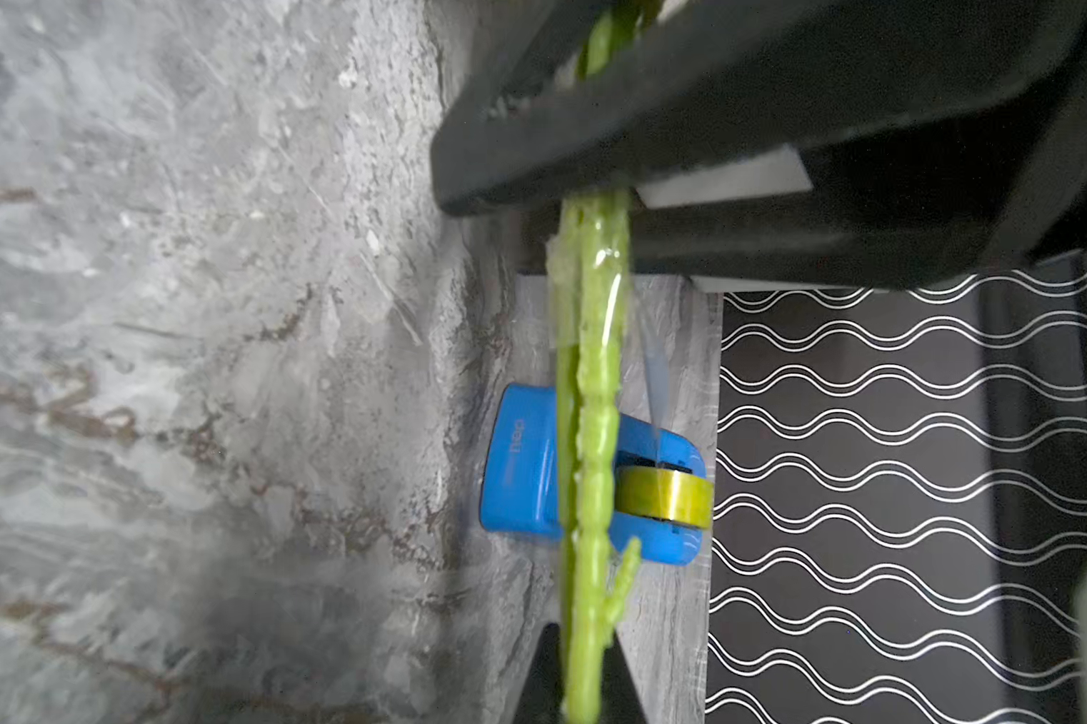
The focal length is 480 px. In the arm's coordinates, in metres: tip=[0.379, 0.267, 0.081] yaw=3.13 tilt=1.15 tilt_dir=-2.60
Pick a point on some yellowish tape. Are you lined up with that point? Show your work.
Yellowish tape: at (654, 493)
Where the gripper would land if it went straight down: (353, 586)
Offset right in the picture ≈ 0.104 m
Offset up in the picture ≈ 0.011 m
Picture right, in the arm's axes = (cos(yaw), sin(yaw)) = (cos(3.13), sin(3.13)) = (-1.000, 0.012)
Picture up, in the arm's axes = (-sin(yaw), cos(yaw)) = (-0.012, -1.000)
Move = offset right × picture right + offset up × picture up = 0.104 × (-1.000, 0.012) + 0.011 × (-0.012, -1.000) = (-0.104, -0.010) m
Goal = tip + move = (0.379, 0.267) + (-0.104, -0.010) = (0.275, 0.257) m
Length of the move = √((-0.104)² + (-0.010)²) = 0.104 m
Lined up (within 0.02 m)? 0.104 ≥ 0.02, so no
